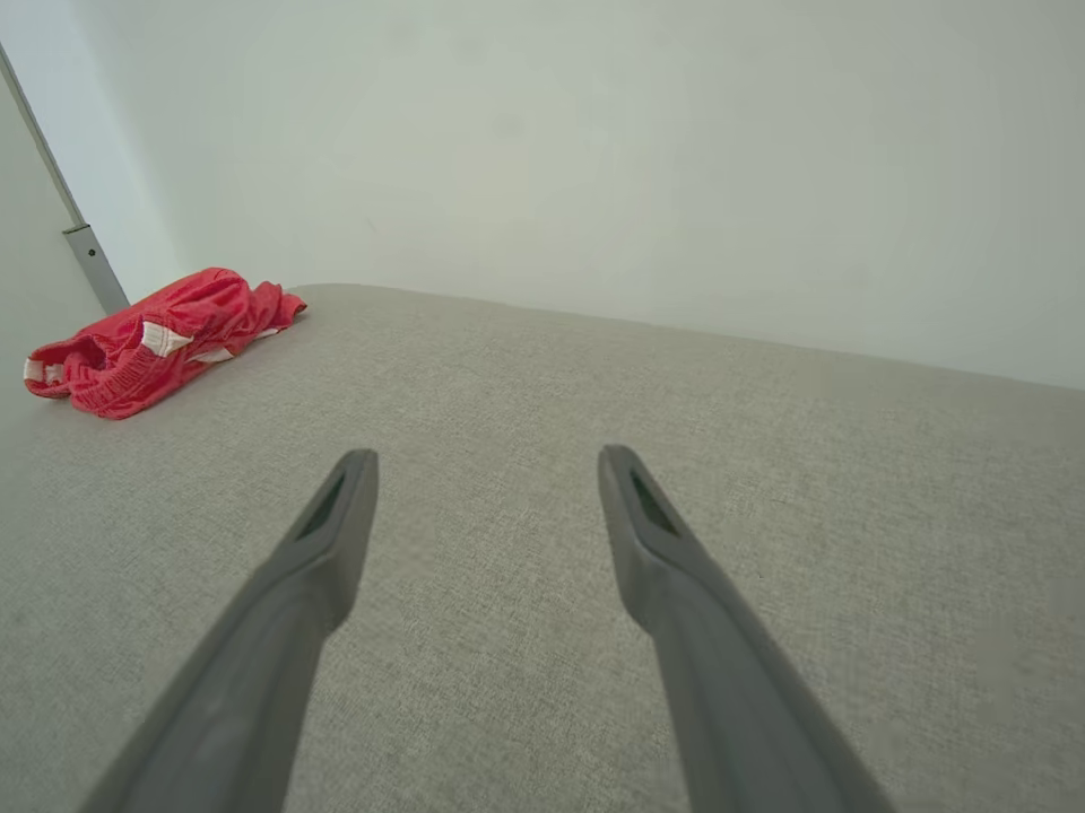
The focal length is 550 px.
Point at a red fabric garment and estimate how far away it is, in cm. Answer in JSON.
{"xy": [187, 329], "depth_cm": 38.9}
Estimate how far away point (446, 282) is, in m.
0.712
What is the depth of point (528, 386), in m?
0.328
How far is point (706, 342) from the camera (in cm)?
36.1
